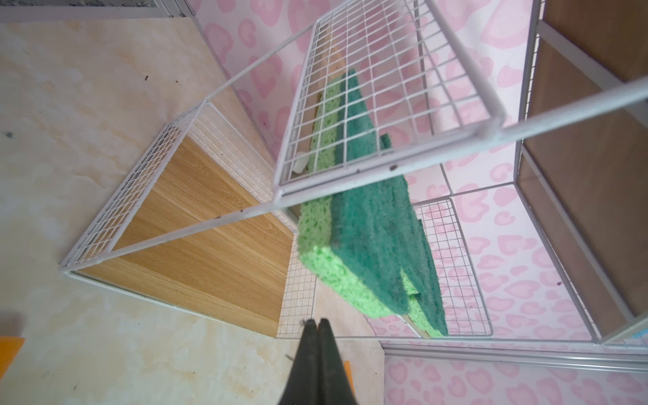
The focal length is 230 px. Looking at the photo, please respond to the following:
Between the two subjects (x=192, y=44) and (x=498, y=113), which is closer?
(x=498, y=113)

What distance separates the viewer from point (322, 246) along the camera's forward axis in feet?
0.243

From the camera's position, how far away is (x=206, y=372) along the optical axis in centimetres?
29.0

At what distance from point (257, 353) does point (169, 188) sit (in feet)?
0.886

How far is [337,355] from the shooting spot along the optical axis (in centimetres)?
7.3

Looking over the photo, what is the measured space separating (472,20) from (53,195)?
21.60 inches

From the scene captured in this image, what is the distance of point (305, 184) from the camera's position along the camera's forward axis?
0.285ft

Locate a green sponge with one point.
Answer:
(368, 246)

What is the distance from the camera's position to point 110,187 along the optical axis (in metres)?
0.242

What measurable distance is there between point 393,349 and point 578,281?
82.3cm

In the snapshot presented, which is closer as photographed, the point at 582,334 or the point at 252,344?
the point at 252,344

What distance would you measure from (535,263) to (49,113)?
0.887 meters

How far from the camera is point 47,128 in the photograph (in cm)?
21.0

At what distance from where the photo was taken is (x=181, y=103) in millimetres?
337

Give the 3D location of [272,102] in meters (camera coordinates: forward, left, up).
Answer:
(0.478, 0.090, 0.197)

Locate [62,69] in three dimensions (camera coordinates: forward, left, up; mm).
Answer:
(229, 256, 126)

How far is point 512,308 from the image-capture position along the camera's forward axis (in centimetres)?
65.1

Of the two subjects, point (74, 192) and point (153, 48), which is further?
point (153, 48)
